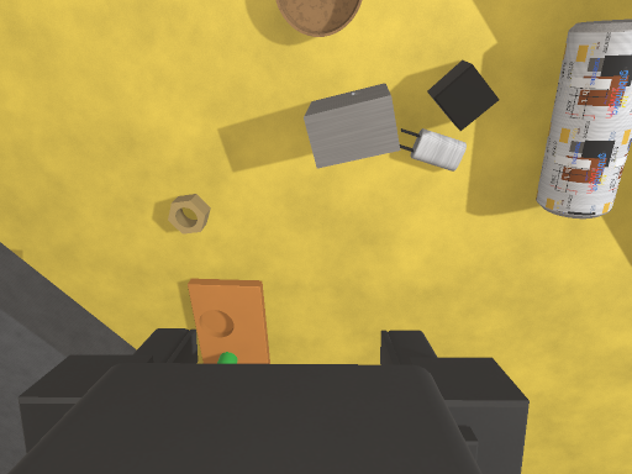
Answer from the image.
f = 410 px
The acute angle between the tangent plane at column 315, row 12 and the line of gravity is 90 deg.
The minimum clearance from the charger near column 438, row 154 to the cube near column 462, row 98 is 0.4 inches.
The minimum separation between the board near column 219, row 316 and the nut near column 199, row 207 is 2.4 inches.
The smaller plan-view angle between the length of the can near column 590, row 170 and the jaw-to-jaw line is 86 deg.
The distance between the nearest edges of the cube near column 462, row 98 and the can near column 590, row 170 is 1.7 inches.
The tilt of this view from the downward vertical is 29 deg.
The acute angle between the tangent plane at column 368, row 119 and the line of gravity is 90 deg.
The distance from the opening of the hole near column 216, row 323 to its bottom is 0.3 inches.
